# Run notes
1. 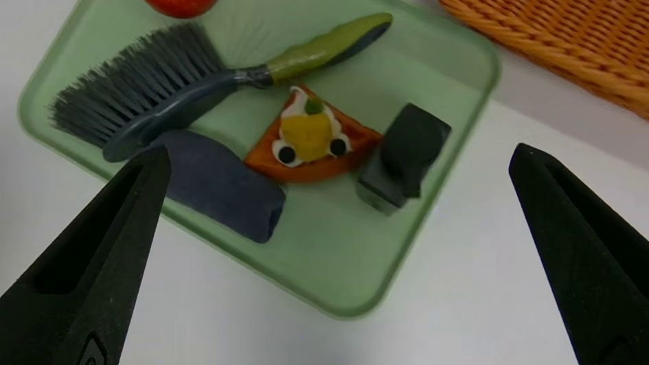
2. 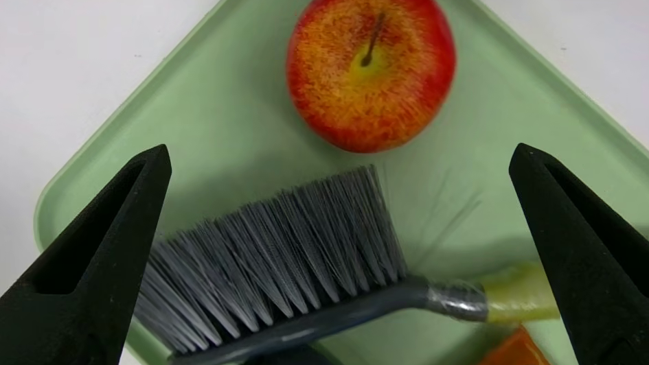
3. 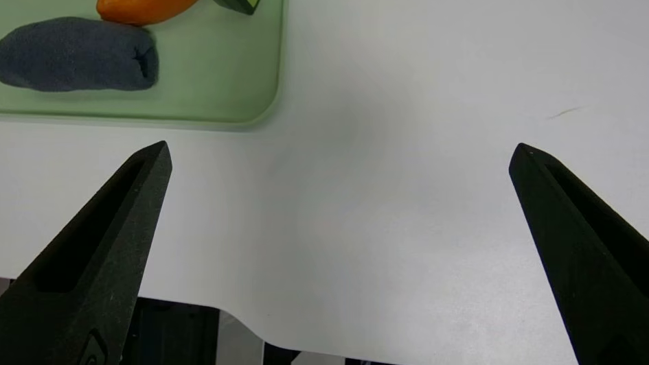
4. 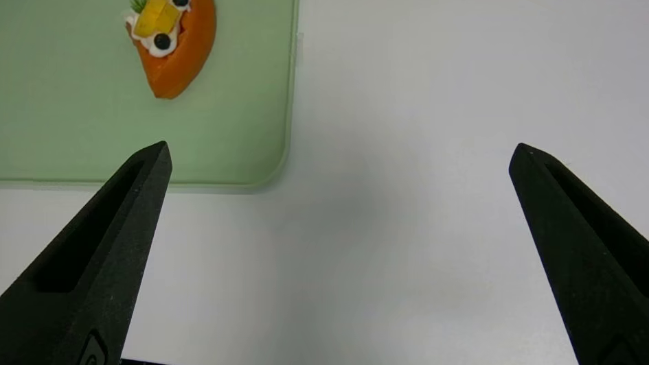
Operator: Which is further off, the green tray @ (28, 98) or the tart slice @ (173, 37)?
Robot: the green tray
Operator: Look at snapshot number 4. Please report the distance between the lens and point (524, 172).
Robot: approx. 11.7 cm
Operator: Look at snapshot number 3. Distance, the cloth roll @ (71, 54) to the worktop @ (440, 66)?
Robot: approx. 27.1 cm
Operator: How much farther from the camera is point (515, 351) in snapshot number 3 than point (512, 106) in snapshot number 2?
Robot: 6.7 cm
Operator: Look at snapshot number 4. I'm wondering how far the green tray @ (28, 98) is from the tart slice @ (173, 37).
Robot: approx. 19.3 cm
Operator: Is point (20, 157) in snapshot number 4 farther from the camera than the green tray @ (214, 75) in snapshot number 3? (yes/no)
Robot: yes
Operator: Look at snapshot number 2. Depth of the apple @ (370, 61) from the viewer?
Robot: approx. 19.0 cm
